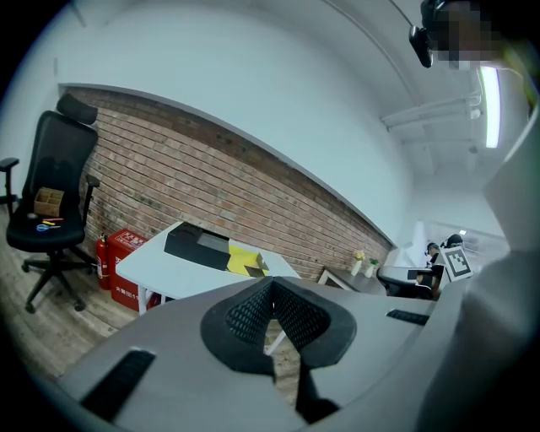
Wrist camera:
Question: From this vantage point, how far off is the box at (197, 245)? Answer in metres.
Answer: Somewhere near 0.422m.

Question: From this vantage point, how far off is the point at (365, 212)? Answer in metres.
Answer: Somewhere near 1.191m.

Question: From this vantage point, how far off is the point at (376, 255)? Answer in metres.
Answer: Somewhere near 1.746m.

